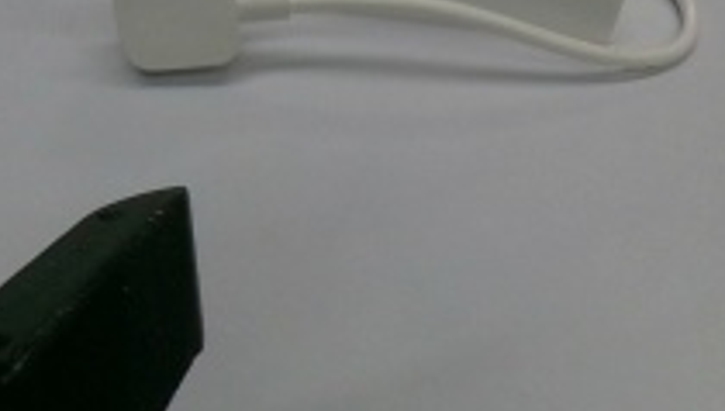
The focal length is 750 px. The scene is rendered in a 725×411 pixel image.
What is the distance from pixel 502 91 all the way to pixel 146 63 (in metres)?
0.121

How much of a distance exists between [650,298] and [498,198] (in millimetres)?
54

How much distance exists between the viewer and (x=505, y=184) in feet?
0.773

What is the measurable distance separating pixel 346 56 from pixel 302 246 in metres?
0.087

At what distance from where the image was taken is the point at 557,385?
0.622ft

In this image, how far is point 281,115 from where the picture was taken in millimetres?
246

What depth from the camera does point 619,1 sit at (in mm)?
278

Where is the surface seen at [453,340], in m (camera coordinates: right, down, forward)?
(0.024, 0.035, 0.196)

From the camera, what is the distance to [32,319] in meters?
0.071

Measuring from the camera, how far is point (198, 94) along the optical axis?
248 millimetres

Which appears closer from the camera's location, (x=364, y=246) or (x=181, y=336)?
(x=181, y=336)

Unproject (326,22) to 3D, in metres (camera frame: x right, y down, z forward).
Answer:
(-0.013, -0.069, 0.281)

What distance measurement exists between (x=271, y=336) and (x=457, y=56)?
13.5 cm

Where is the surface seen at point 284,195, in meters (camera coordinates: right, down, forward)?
(-0.022, -0.003, 0.224)

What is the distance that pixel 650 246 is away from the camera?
224 mm

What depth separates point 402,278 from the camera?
20.8cm

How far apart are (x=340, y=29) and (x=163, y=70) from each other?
69mm

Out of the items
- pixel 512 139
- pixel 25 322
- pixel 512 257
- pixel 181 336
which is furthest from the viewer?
pixel 512 139

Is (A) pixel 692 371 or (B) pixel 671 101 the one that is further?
(B) pixel 671 101

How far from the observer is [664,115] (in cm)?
26.7

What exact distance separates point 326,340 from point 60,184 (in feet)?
0.290

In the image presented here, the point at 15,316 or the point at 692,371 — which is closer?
the point at 15,316

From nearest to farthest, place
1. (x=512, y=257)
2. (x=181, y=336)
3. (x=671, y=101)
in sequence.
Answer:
(x=181, y=336)
(x=512, y=257)
(x=671, y=101)
